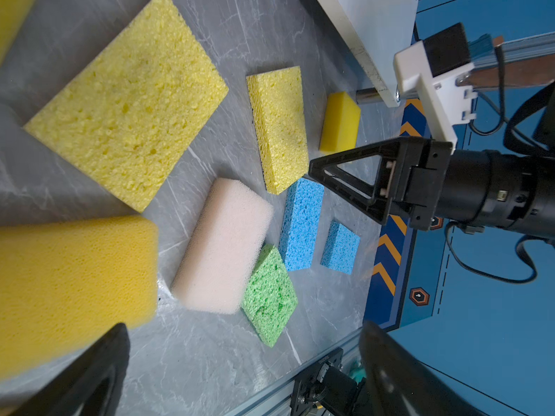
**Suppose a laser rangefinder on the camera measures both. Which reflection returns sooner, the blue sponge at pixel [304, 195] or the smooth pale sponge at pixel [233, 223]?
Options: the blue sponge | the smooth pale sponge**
the smooth pale sponge

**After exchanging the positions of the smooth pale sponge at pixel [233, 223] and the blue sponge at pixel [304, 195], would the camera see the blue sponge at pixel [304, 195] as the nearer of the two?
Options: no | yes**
yes

